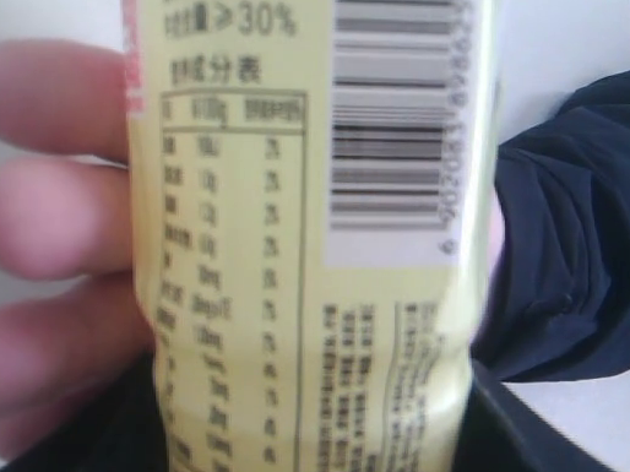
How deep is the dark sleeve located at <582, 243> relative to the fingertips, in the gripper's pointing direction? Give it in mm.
The along-axis distance from the fingertips to the dark sleeve located at <582, 243> works out to 129 mm.
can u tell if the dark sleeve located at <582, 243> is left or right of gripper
Relative to the end effector, the dark sleeve located at <582, 243> falls on the right.
